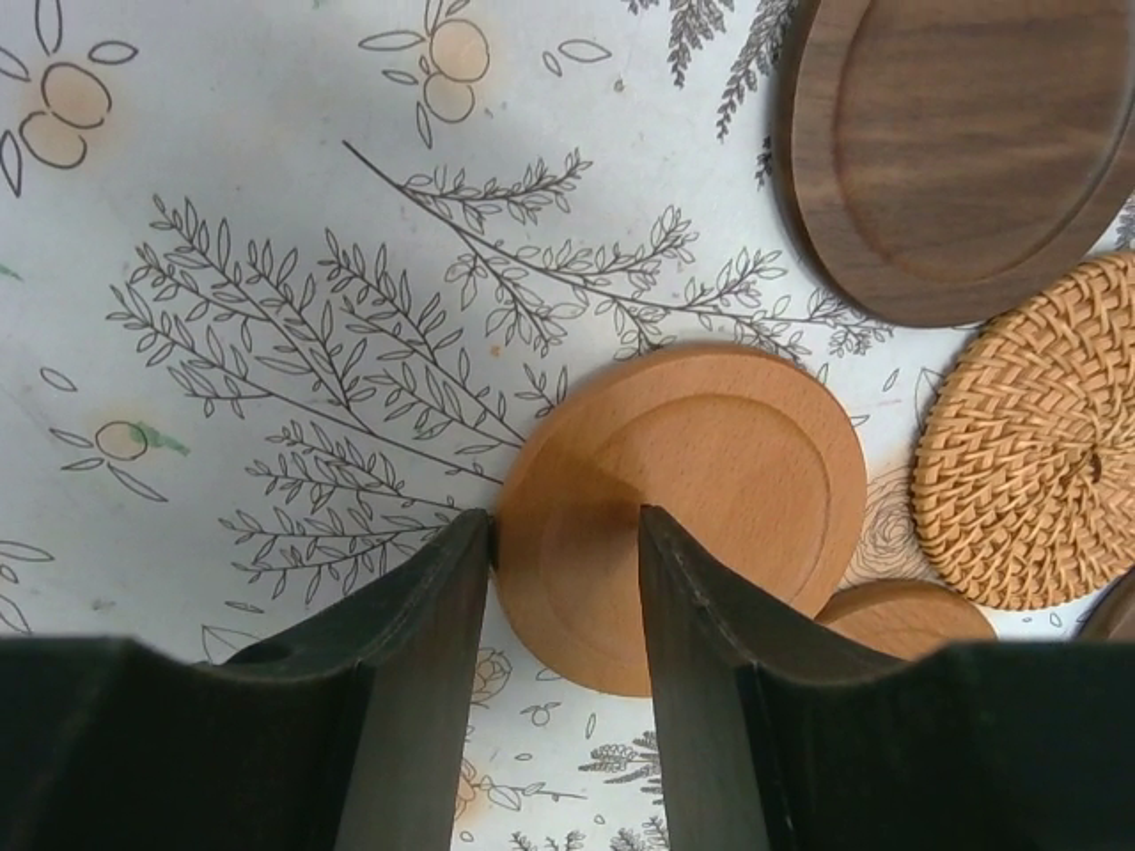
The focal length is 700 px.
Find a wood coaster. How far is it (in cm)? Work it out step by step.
Pixel: (719, 435)
Edge pixels: (501, 594), (850, 424)
Size in pixels = √((850 - 501)² + (594 - 424)²) = 388 px
Real size ≈ 8.7 cm
Distance = focal length · real size / size in pixels = 700 · 8.7 / 388 = 15.7 cm
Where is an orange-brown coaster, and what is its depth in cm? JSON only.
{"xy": [905, 619], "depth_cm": 18.5}
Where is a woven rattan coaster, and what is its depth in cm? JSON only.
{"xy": [1025, 447], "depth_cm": 17.4}
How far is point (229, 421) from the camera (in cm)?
13.2
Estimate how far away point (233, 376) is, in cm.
12.9
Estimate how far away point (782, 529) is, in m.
0.164
